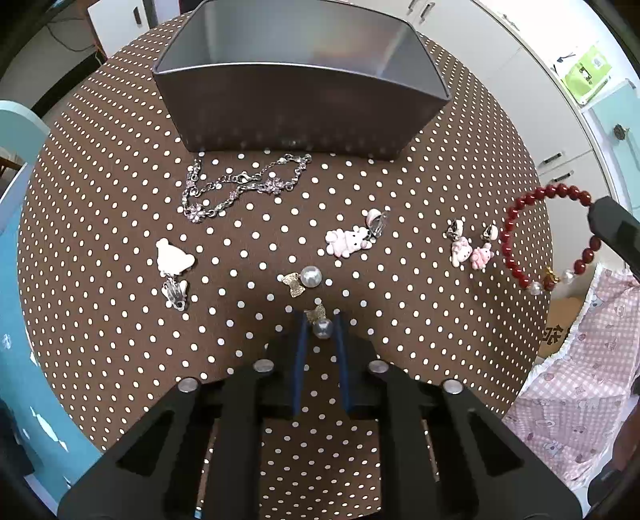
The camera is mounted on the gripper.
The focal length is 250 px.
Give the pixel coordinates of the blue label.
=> The camera can't see the blue label from here.
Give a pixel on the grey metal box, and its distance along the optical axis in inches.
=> <300, 100>, 3.7 inches
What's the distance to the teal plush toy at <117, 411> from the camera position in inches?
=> The camera can't see the teal plush toy from here.
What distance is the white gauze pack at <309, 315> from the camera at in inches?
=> I'd need a view that shows the white gauze pack, and this one doesn't.
